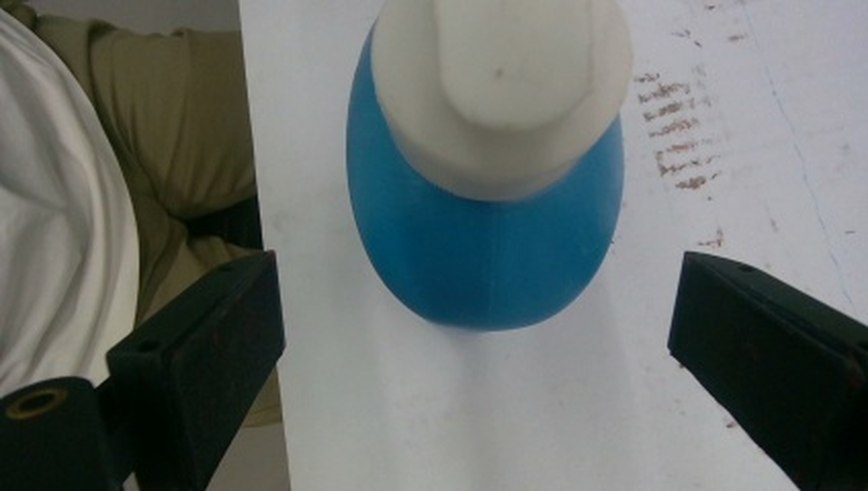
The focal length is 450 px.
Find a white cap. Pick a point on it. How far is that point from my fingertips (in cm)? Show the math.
Where the fingertips would meet: at (468, 270), depth ≈ 11.2 cm
White cap: at (502, 72), depth ≈ 4.3 cm
Ahead = object depth - fingertip depth = 4.3 - 11.2 = -6.9 cm
Right of the fingertips ≈ -0.2 cm
Down from the fingertips ≈ -2.3 cm
Straight-line distance = √(ahead² + right² + down²) = √((-6.9)² + (-0.2)² + (-2.3)²) = 7.3 cm
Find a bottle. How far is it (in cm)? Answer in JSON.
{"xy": [486, 150], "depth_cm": 4.9}
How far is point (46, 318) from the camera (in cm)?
29.5
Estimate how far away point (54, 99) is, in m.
0.320
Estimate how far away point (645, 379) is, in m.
0.226
